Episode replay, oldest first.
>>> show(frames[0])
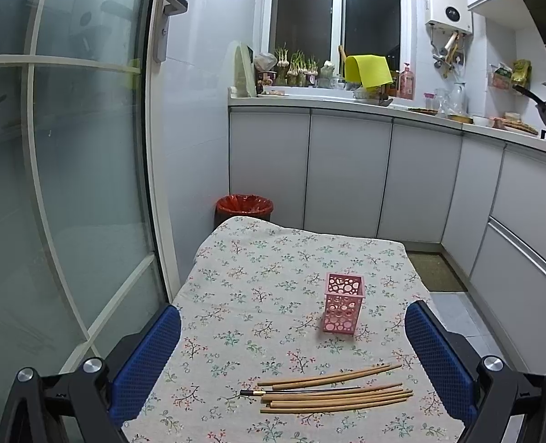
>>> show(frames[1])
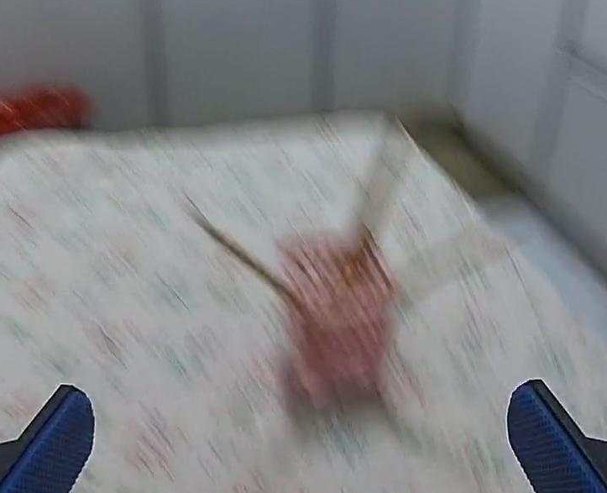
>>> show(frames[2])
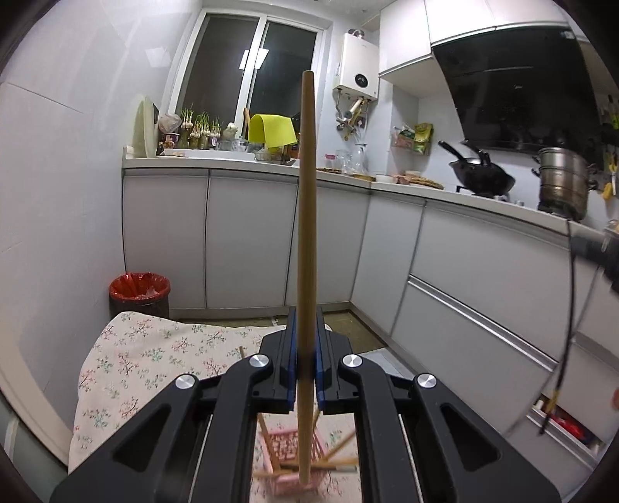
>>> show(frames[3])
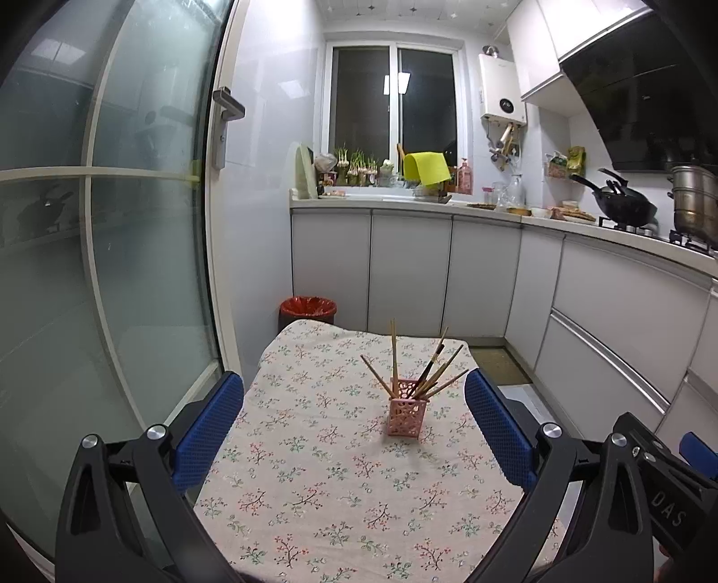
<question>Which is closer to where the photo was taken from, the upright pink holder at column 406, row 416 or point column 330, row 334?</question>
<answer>The upright pink holder at column 406, row 416 is the nearer one.</answer>
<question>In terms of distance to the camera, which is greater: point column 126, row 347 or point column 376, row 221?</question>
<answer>The more distant is point column 376, row 221.</answer>
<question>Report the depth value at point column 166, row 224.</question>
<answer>Roughly 342 millimetres from the viewpoint.</answer>
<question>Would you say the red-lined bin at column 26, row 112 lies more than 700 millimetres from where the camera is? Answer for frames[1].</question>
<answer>Yes</answer>
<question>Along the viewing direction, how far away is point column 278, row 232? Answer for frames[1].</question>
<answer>Its depth is about 556 millimetres.</answer>
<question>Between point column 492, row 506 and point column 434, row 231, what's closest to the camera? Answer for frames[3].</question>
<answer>It looks like point column 492, row 506 is nearer.</answer>
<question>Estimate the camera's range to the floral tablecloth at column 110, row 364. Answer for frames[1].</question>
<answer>I'd estimate 409 millimetres.</answer>
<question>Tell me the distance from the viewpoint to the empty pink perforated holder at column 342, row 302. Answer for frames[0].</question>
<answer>About 493 millimetres.</answer>
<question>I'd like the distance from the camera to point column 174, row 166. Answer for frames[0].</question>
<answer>About 841 millimetres.</answer>
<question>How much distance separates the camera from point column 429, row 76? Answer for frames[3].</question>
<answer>1575 millimetres, roughly.</answer>
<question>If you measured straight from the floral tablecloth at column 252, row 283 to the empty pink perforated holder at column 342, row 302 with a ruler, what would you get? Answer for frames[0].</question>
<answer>roughly 258 millimetres</answer>
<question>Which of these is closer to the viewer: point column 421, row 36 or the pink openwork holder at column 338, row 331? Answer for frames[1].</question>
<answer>The pink openwork holder at column 338, row 331 is nearer the lens.</answer>
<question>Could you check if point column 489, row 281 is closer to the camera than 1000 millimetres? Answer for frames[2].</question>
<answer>Yes</answer>
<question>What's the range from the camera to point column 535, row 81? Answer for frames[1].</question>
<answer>It's about 1047 millimetres away.</answer>
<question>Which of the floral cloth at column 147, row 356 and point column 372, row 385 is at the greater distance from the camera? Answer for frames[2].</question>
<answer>That's the floral cloth at column 147, row 356.</answer>
